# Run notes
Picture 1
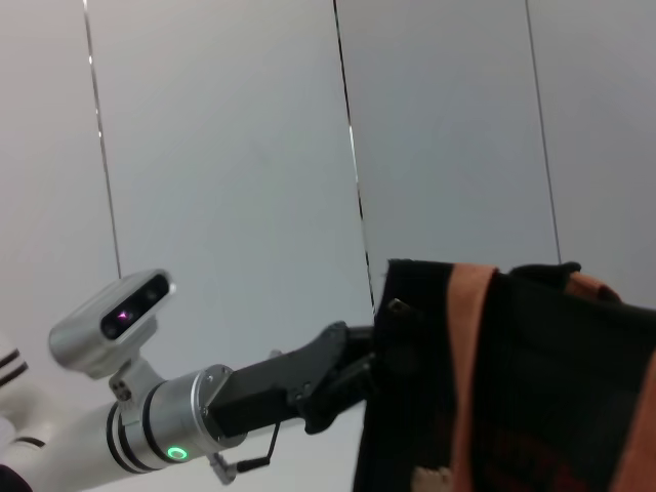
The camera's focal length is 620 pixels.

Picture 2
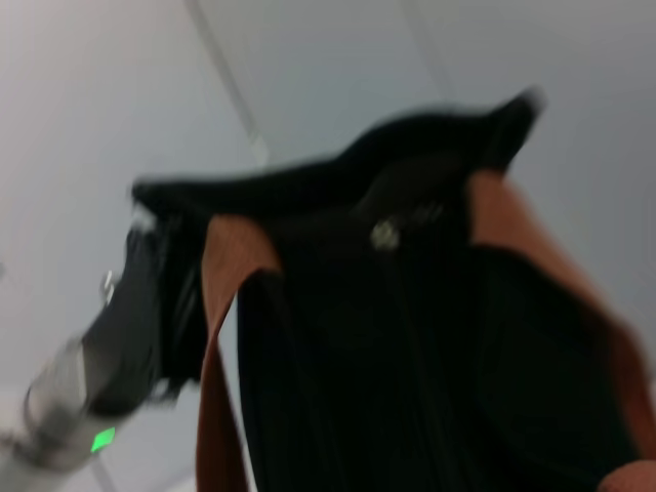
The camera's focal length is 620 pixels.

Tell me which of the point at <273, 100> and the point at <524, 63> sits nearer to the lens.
point at <524, 63>
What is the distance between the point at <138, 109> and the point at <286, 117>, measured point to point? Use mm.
203
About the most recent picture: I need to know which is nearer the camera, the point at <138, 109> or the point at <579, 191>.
point at <579, 191>
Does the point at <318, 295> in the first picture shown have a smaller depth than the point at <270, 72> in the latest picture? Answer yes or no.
No.
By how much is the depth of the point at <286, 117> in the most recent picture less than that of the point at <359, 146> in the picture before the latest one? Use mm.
151
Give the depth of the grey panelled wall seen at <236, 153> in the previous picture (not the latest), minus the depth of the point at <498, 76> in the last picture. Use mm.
383
